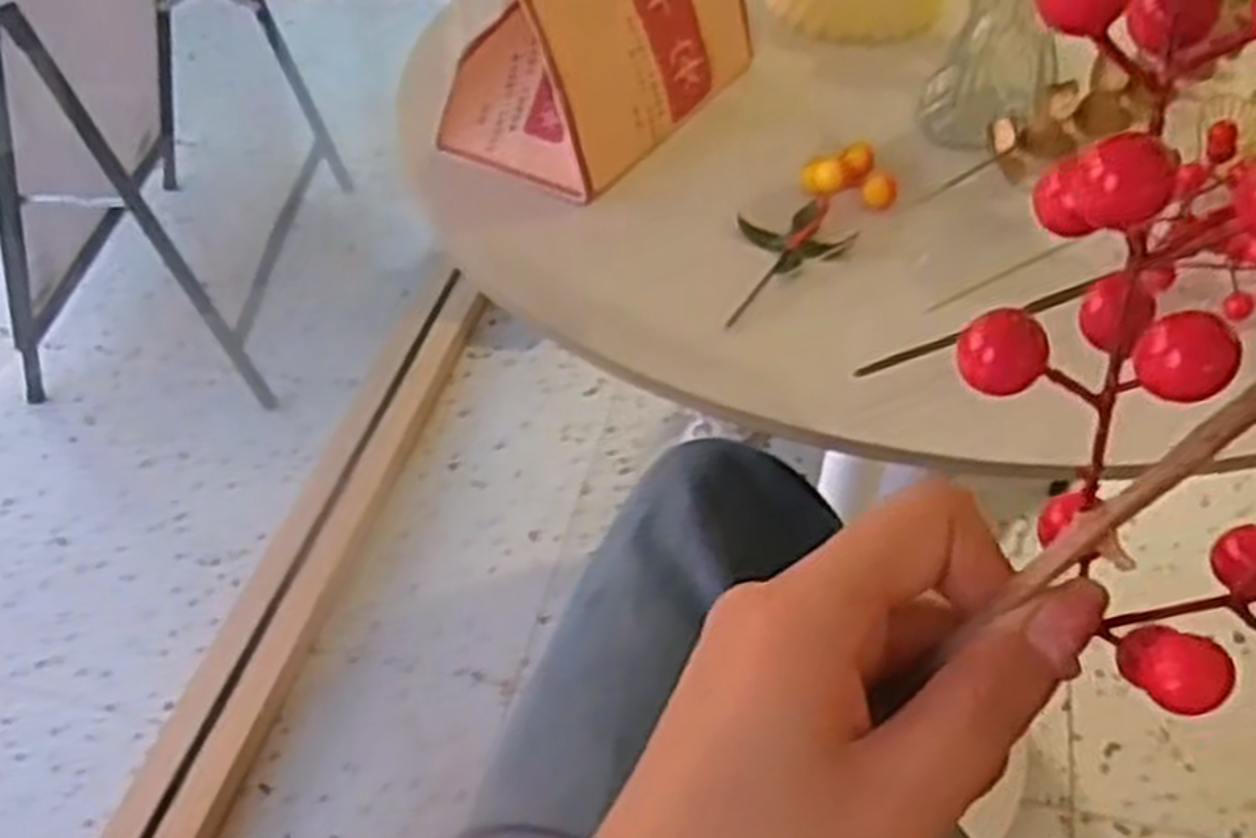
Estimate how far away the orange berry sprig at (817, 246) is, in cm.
62.3
